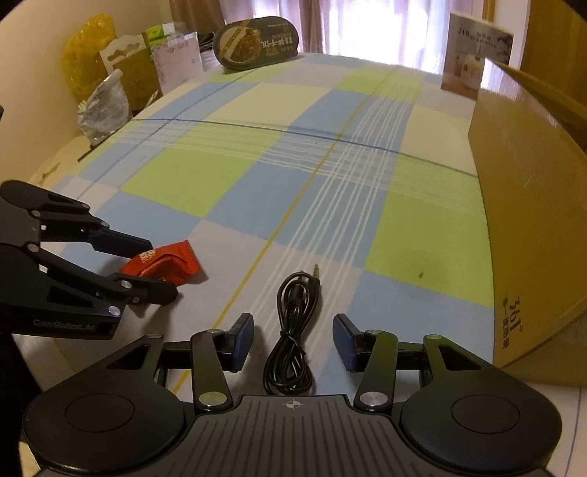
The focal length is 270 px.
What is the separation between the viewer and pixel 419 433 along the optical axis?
0.130 feet

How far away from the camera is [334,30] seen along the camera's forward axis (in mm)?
1079

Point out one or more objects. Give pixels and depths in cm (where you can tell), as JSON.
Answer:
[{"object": "small printed carton", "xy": [473, 61], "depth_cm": 34.0}, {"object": "coiled black audio cable", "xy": [294, 330]}]

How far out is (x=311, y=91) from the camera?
414 millimetres

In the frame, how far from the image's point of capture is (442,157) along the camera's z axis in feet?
0.915

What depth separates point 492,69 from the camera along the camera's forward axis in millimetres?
190

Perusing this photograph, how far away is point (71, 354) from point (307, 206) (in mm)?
241

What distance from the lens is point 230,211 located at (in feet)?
0.791

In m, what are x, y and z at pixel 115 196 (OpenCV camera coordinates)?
(-0.209, -0.069, 0.278)

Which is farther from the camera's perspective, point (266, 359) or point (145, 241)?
point (145, 241)

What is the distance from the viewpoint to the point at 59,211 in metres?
0.147

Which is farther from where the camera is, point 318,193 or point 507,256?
point 318,193

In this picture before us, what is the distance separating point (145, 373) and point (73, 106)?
185.8 cm

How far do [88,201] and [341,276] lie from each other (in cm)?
31.9

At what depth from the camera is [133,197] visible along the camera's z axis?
0.890 feet

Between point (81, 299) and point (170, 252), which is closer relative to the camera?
point (81, 299)

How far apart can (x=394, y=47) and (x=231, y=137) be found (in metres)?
1.315

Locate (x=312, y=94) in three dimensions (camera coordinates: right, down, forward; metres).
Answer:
(0.037, -0.263, 0.402)
